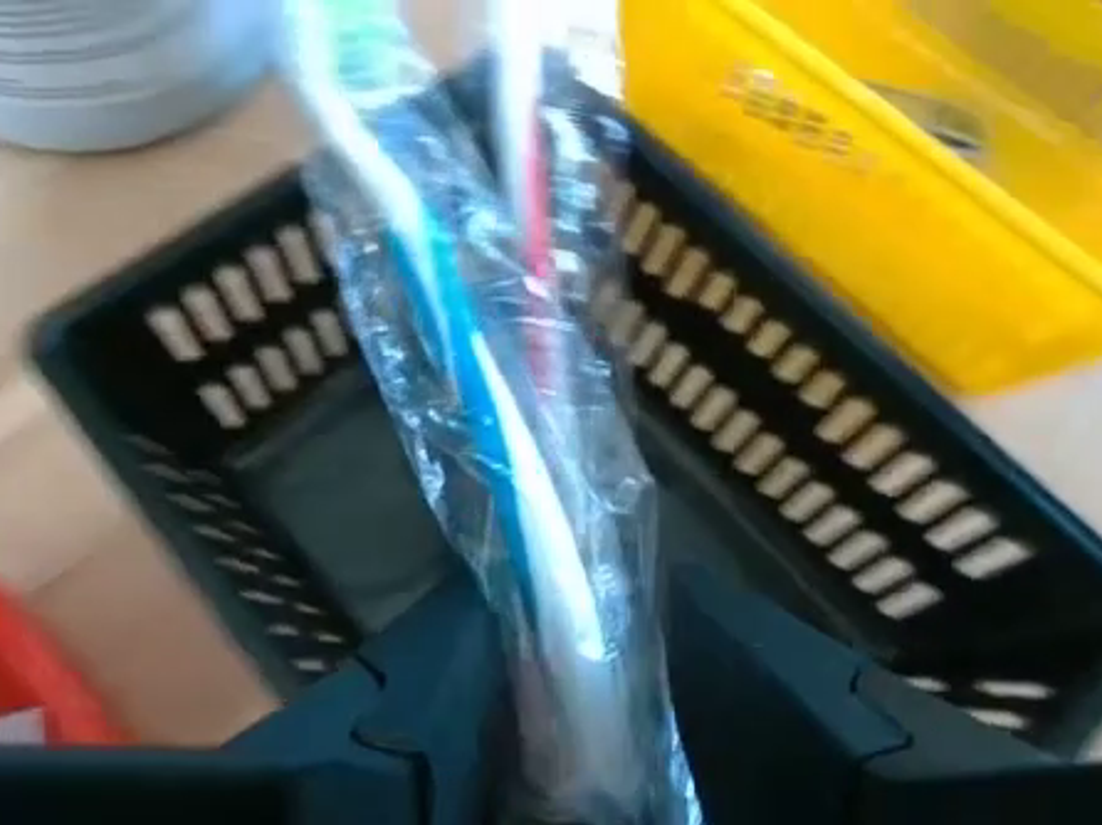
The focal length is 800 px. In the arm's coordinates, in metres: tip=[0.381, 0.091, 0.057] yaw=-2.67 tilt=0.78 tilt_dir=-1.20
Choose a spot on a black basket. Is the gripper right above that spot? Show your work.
Black basket: pixel (846, 497)
Where the gripper would land: (578, 591)
Gap right in the picture ≈ 0.061 m
Gap up in the picture ≈ 0.029 m
Picture right, in the arm's axes = (cos(yaw), sin(yaw)) = (cos(-2.67), sin(-2.67)) = (-0.891, -0.454)
Picture up, in the arm's axes = (-sin(yaw), cos(yaw)) = (0.454, -0.891)
Move = gap right * picture right + gap up * picture up = 0.061 * (-0.891, -0.454) + 0.029 * (0.454, -0.891) = (-0.041, -0.054) m
Target = tip + move = (0.381, 0.091) + (-0.041, -0.054) = (0.340, 0.037) m
Length of the move = sqrt((-0.041)^2 + (-0.054)^2) = 0.068 m
Lined up (within 0.02 m)? 0.068 >= 0.02, so no
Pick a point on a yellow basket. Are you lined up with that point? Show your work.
Yellow basket: pixel (1048, 250)
Where the gripper would land: (578, 591)
Gap right in the picture ≈ 0.090 m
Gap up in the picture ≈ 0.065 m
Picture right, in the arm's axes = (cos(yaw), sin(yaw)) = (cos(-2.67), sin(-2.67)) = (-0.891, -0.454)
Picture up, in the arm's axes = (-sin(yaw), cos(yaw)) = (0.454, -0.891)
Move = gap right * picture right + gap up * picture up = 0.090 * (-0.891, -0.454) + 0.065 * (0.454, -0.891) = (-0.051, -0.099) m
Target = tip + move = (0.381, 0.091) + (-0.051, -0.099) = (0.330, -0.008) m
Length of the move = sqrt((-0.051)^2 + (-0.099)^2) = 0.111 m
Lined up (within 0.02 m)? 0.111 >= 0.02, so no
